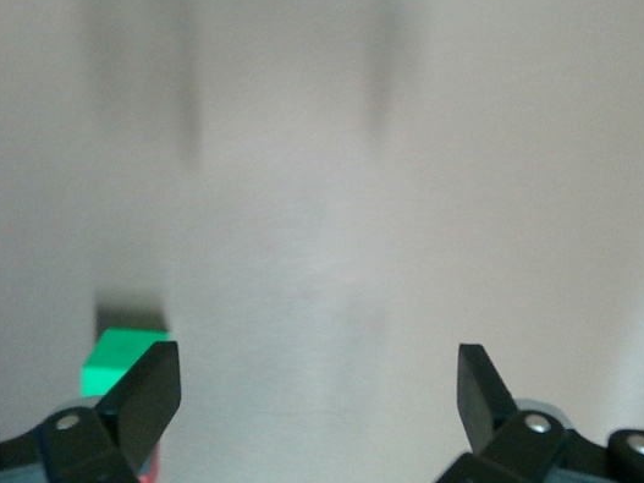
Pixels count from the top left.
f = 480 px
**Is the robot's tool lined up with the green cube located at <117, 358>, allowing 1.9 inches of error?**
No

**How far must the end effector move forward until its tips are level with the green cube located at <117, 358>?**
0.075 metres

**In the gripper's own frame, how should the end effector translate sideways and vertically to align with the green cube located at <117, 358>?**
Left by 0.109 metres and down by 0.029 metres

